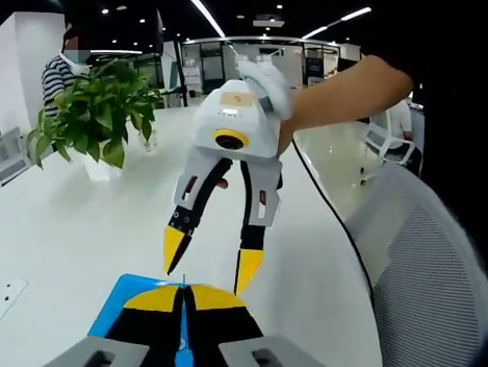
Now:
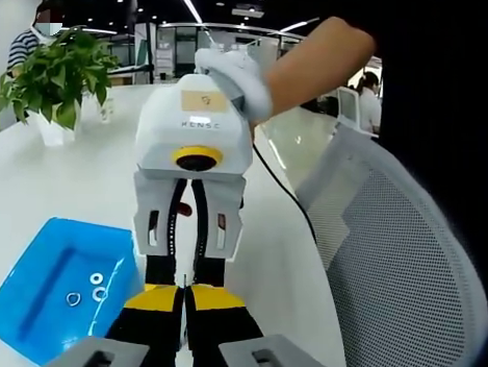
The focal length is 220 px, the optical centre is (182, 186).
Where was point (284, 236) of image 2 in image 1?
[337, 273]
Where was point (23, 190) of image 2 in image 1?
[76, 232]
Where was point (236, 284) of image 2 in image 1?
[298, 324]
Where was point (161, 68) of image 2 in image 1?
[190, 85]
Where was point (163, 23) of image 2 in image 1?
[187, 40]
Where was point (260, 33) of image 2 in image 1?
[283, 43]
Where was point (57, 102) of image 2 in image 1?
[103, 140]
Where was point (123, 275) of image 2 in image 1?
hidden
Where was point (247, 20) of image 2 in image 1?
[268, 30]
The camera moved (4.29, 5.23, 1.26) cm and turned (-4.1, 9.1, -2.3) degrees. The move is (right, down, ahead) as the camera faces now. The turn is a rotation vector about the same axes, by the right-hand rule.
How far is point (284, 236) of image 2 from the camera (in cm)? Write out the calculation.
Match in image 1: (337, 273)
Lens distortion: too large to triangulate
Depth ≈ 29.4 cm
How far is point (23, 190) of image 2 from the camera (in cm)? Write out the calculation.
Match in image 1: (76, 232)
Lens distortion: too large to triangulate
Depth ≈ 38.7 cm
